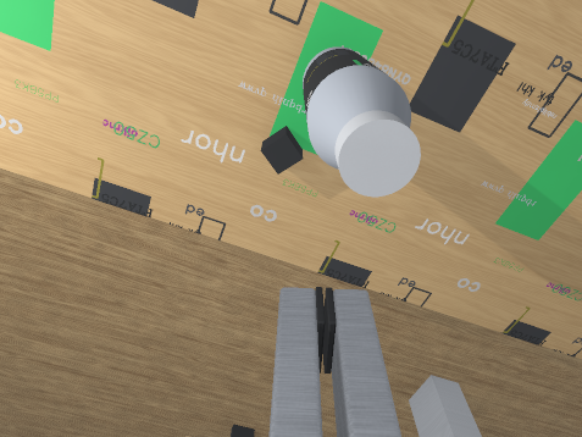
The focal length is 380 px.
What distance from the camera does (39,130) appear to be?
29.3 centimetres

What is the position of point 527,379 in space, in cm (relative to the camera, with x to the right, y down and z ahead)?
(96.5, 65.5, 154.6)

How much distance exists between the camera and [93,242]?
1.228 metres

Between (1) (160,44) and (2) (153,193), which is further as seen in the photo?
(2) (153,193)

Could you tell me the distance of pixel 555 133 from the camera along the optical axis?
294 millimetres

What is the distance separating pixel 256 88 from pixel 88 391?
5.801 ft

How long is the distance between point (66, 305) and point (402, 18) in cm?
148.8

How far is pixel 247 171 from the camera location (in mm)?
310

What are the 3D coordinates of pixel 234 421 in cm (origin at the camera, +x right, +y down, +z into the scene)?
(-25.3, 91.6, 169.6)

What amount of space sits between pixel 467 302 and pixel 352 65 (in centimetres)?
29.0

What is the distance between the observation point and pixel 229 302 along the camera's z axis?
1351mm

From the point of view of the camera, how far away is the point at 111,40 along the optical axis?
26.3 cm

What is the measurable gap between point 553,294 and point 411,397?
1.424 metres

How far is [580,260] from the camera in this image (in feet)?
1.156

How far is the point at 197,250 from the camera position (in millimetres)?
1243

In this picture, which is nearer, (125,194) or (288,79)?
(288,79)

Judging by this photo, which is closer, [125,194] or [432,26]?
[432,26]
